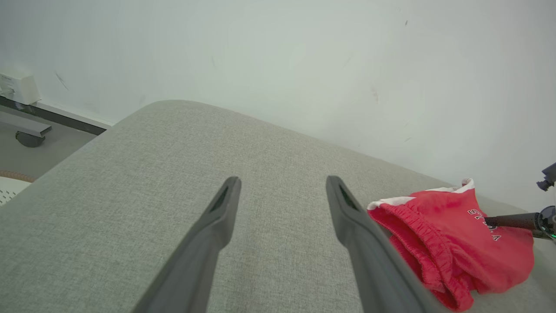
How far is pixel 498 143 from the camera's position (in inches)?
22.28

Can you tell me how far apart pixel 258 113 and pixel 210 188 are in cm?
39.5

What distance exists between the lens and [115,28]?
1.755 feet

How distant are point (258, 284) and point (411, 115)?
0.573 meters

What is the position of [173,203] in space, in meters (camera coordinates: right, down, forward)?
(-0.103, 0.055, 0.213)

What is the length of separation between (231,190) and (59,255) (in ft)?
0.549

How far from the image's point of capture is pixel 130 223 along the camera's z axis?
0.608 ft

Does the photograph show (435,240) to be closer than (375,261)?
No

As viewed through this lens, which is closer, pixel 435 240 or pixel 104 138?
pixel 435 240

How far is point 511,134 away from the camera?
1.796ft

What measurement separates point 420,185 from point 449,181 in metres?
0.423

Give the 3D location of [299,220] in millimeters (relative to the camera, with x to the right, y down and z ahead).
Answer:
(27, 78, 233)

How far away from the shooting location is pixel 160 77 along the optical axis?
0.593 metres

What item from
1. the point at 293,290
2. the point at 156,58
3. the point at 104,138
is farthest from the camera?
the point at 156,58

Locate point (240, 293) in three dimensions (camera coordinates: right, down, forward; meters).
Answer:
(-0.027, 0.114, 0.165)

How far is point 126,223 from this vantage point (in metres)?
0.185

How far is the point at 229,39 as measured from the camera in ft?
1.676

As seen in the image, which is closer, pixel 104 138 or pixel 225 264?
pixel 225 264

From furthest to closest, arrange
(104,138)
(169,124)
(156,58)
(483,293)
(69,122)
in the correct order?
(69,122)
(156,58)
(169,124)
(104,138)
(483,293)

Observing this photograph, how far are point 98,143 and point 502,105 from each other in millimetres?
846

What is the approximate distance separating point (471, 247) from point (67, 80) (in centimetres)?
101.7

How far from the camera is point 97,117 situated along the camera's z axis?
712 millimetres

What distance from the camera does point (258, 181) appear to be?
0.267 m
